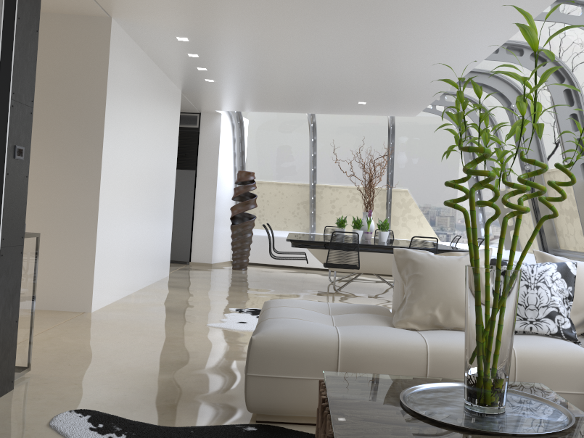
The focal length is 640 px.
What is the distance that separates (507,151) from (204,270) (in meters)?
9.47

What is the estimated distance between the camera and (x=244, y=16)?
6.00 m

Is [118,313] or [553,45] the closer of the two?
[118,313]

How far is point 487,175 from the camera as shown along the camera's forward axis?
7.35ft

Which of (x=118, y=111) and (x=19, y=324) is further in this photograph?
(x=118, y=111)

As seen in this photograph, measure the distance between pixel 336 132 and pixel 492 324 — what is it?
1058 centimetres

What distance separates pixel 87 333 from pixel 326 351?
2828 mm

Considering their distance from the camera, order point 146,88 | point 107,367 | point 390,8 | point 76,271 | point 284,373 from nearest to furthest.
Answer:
1. point 284,373
2. point 107,367
3. point 390,8
4. point 76,271
5. point 146,88

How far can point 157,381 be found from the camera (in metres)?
4.05

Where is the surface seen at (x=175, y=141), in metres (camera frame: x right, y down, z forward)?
(-1.79, -1.21, 10.02)

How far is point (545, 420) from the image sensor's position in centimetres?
223

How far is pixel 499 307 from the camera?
7.37 feet

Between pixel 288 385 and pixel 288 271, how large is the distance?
893 cm

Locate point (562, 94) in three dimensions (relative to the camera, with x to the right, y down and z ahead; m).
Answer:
(3.17, -1.46, 7.37)

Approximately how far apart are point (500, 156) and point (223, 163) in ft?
34.4

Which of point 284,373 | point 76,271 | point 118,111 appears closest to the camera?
point 284,373

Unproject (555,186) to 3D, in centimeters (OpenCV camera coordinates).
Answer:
(91, -11, 219)

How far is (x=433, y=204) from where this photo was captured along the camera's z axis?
41.1ft

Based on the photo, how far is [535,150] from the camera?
28.9ft

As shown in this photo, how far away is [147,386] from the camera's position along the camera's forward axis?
393 centimetres

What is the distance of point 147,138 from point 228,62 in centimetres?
140

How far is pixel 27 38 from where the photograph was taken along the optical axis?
140 inches

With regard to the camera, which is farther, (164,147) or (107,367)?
(164,147)
